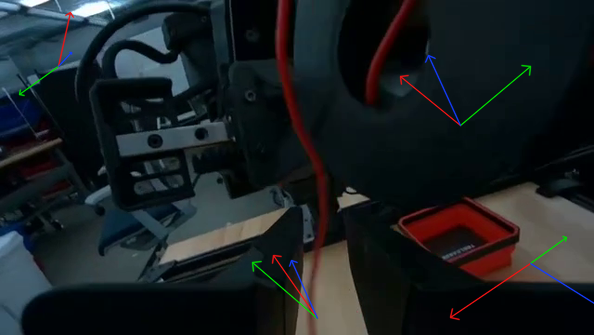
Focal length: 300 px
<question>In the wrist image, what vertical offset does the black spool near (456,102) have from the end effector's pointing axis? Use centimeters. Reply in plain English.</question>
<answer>You need 4.9 cm up.</answer>
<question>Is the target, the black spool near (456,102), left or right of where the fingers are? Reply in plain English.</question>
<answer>That's right.</answer>
